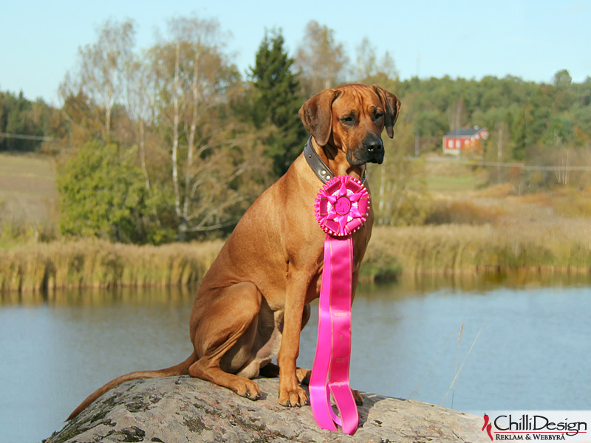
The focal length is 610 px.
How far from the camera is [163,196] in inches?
1160

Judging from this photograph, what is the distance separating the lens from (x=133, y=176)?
1078 inches

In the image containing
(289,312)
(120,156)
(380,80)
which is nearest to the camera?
(289,312)

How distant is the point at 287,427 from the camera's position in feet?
13.4

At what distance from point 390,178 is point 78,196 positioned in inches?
676

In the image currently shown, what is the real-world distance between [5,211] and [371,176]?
793 inches

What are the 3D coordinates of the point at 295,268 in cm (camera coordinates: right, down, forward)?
(0, 33, 429)

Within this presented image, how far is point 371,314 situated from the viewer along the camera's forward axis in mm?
17625

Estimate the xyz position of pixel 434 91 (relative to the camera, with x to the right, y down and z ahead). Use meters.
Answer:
(15.82, -14.81, 69.25)

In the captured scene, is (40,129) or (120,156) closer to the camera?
(120,156)

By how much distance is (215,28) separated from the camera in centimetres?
3048

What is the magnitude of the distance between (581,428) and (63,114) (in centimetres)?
3213

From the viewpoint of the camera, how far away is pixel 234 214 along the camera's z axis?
1310 inches

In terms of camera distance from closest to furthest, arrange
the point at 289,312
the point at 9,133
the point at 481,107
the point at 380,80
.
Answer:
the point at 289,312, the point at 380,80, the point at 9,133, the point at 481,107

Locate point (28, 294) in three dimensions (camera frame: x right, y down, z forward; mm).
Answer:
(-8280, 2256, 18797)

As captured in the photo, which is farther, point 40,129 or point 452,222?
point 40,129

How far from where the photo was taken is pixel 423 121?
64.6 metres

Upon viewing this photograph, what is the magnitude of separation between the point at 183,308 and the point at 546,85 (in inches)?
1145

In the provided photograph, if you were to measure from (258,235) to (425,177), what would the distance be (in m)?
33.4

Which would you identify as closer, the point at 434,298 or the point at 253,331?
the point at 253,331

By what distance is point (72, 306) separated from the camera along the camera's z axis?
17.9 m

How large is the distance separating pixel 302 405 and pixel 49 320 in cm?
1377

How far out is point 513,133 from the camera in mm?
41125
